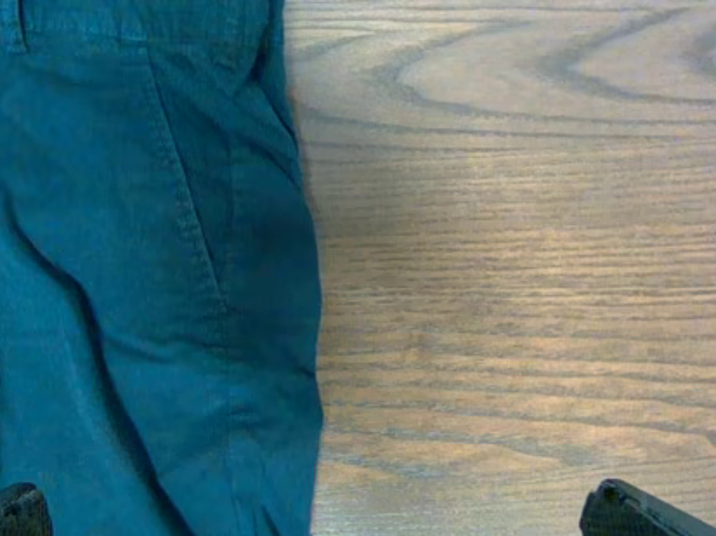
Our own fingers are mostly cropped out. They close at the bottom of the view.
- How far forward along the tool axis does the waistband sit relative to the gripper's fingertips in centimeters?
= 26.0
- Across and up/down, how far is the waistband from where the TCP is pointing in centimeters? Count right and up as positive.
= (-7.4, 7.7)
- Moving forward 40 cm along where it's aimed, does the hand stay short of the navy garment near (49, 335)? (Y/N)
= N
- Sideways move to line up with the navy garment, please. (Unit: centimeters) Count right as positive.
= -12.4
